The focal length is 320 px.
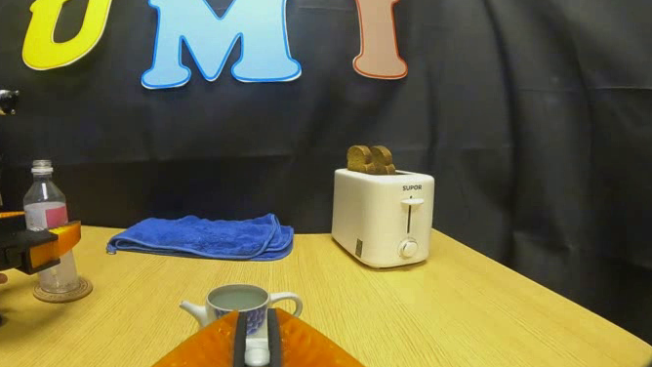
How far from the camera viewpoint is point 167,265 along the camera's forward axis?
0.448 m

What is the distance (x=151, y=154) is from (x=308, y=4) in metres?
0.546

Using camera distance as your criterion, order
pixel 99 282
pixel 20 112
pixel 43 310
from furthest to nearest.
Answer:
pixel 20 112, pixel 99 282, pixel 43 310

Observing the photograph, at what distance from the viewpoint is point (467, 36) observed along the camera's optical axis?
0.684m

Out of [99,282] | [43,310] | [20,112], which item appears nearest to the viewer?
[43,310]

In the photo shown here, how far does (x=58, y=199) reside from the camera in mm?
267

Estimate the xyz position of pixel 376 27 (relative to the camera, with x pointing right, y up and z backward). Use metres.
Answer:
(0.147, 0.429, -0.677)

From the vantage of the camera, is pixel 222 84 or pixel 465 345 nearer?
pixel 465 345

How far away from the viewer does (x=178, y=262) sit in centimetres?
47.0

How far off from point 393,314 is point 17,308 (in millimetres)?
476

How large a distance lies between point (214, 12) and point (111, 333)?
725mm

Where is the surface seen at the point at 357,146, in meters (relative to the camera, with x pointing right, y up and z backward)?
(0.060, 0.076, -0.572)

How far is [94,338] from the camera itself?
216 mm

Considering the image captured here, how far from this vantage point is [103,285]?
33.7 cm

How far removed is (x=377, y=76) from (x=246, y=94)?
31.0 cm

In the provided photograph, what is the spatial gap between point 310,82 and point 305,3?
0.235 m

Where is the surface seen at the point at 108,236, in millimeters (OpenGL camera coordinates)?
(-466, -138, -549)

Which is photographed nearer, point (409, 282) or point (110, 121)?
point (409, 282)

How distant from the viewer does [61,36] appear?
47.4 cm

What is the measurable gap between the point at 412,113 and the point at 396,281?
463mm

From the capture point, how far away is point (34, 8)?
42.5 centimetres

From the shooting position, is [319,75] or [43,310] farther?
[319,75]

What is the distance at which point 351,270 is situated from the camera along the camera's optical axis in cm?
48.4
